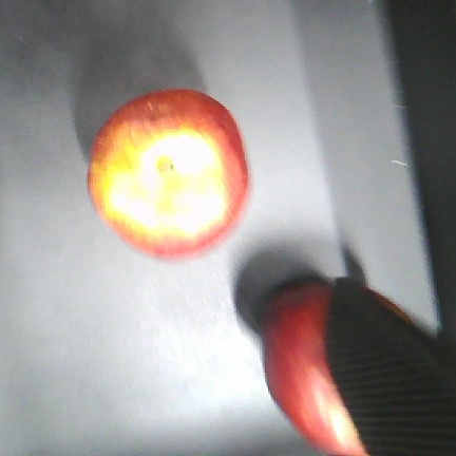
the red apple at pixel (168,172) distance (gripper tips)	9cm.
